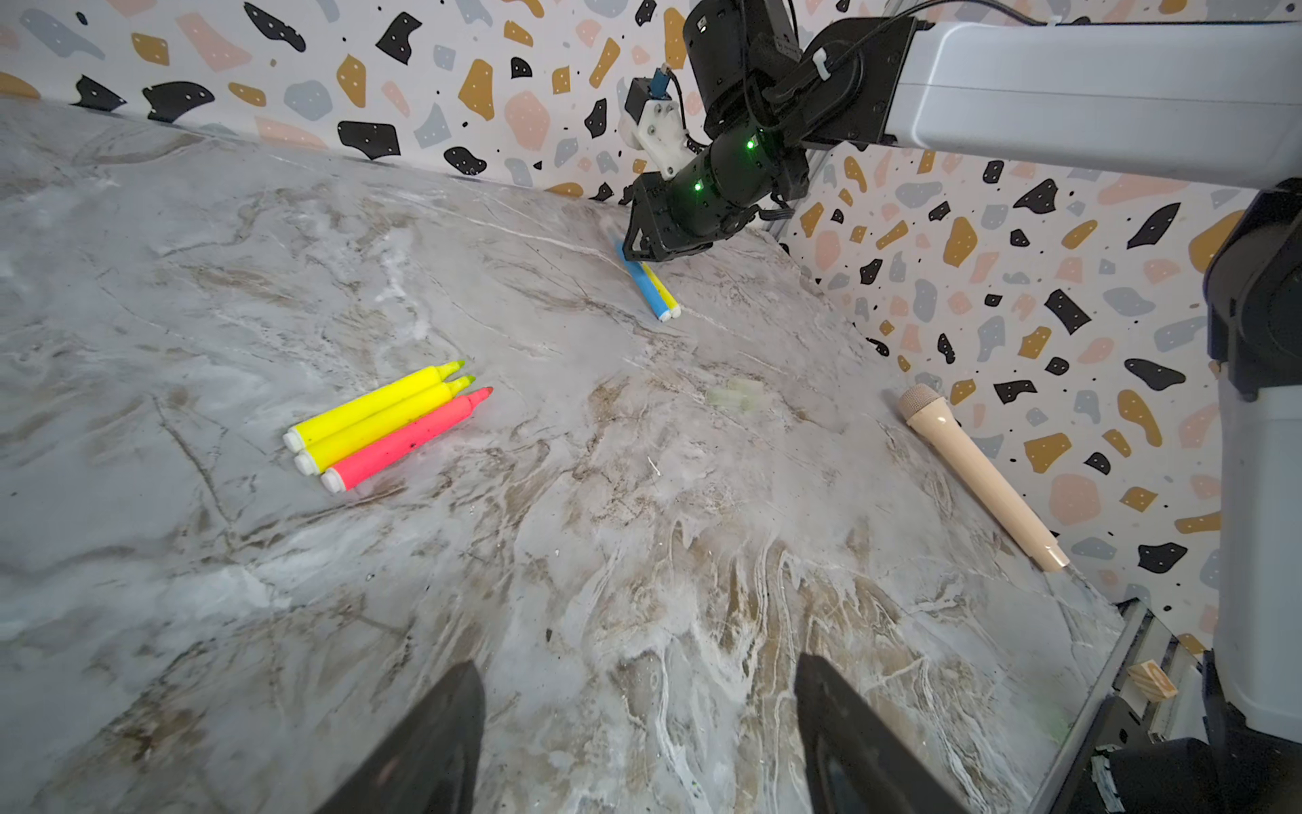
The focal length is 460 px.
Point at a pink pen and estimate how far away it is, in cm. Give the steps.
Position in the image: (408, 441)
Endpoints: (327, 485), (489, 395)
Apparent size = √((489 − 327)² + (485 − 395)²) = 185 px
Real size ≈ 11.5 cm
Distance = focal length × real size / apparent size = 460 × 11.5 / 185 = 28.6 cm
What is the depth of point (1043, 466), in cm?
60.8
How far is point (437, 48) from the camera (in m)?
0.47
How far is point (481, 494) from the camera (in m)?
0.30
